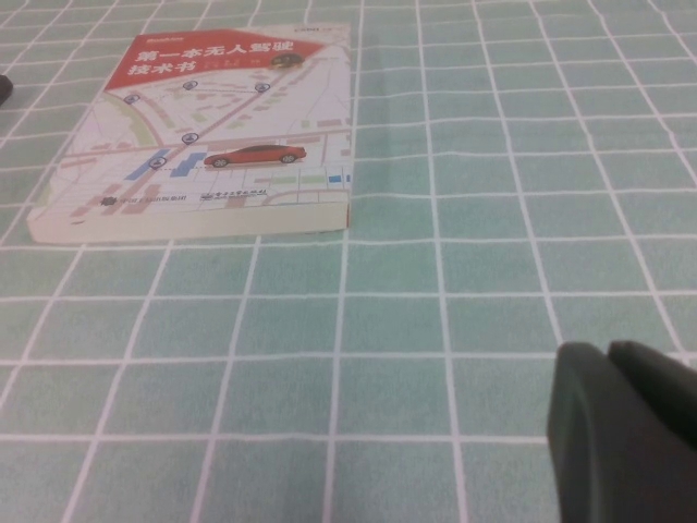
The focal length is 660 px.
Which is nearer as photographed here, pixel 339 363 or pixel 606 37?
pixel 339 363

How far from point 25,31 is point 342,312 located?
473 mm

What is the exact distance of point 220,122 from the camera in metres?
0.416

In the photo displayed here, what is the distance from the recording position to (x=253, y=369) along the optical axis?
0.935 feet

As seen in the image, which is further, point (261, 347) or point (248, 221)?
point (248, 221)

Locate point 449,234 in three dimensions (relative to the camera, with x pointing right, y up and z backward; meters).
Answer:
(0.057, 0.018, -0.343)

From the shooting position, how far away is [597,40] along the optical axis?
496 millimetres

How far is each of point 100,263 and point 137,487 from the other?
14.0 centimetres

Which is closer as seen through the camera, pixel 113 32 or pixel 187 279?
pixel 187 279

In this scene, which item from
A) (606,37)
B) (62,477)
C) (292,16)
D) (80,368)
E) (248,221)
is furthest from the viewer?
(292,16)

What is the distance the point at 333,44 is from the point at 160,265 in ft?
0.779

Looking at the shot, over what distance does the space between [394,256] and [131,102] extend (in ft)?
0.746

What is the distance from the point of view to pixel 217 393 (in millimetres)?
277

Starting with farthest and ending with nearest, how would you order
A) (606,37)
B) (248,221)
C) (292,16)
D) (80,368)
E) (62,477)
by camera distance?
(292,16) > (606,37) > (248,221) > (80,368) > (62,477)

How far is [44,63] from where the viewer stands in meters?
0.543

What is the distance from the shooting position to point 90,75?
0.518m

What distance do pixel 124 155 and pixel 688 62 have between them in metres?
0.384

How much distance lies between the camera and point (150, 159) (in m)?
0.390

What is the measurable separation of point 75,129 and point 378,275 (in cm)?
26.0

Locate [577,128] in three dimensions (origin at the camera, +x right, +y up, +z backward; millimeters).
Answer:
(146, 87, -408)

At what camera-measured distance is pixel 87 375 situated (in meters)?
0.291

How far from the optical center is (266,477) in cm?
24.6

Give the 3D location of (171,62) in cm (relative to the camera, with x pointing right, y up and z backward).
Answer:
(-12.4, 15.2, -48.7)
